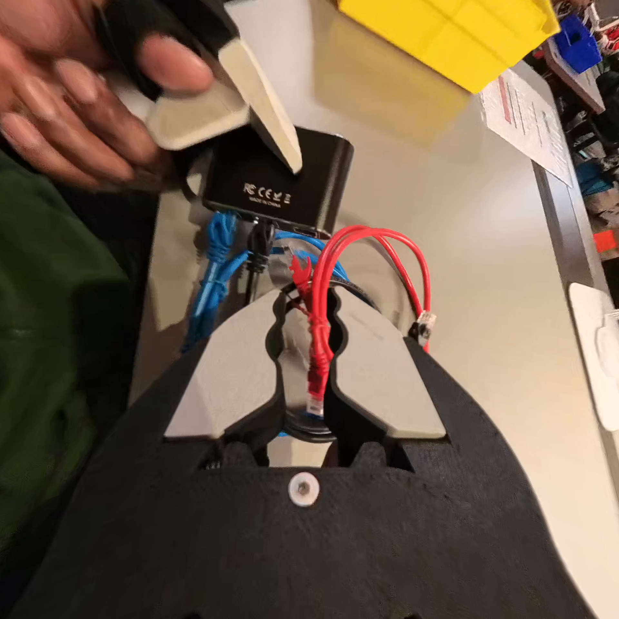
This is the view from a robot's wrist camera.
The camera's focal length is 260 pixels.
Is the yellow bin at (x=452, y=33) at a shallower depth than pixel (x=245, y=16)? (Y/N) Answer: N
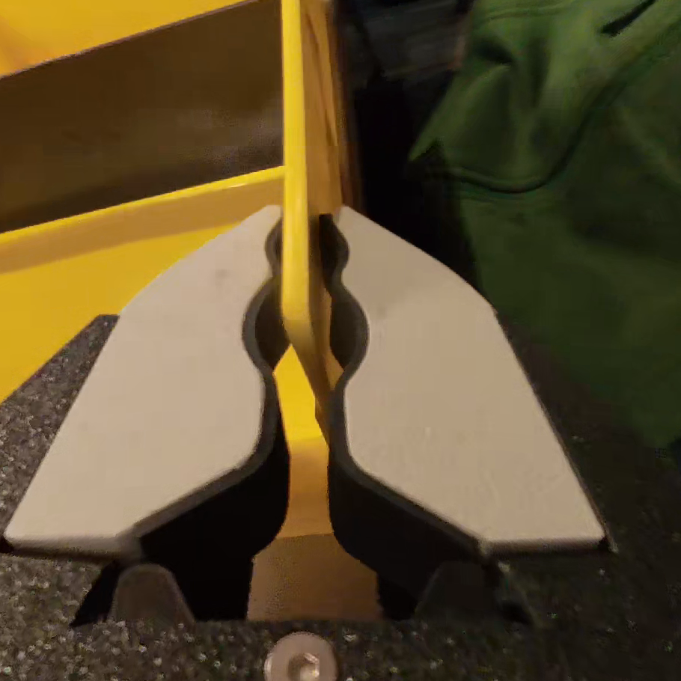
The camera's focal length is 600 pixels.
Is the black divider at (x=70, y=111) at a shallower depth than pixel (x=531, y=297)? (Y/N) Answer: Y
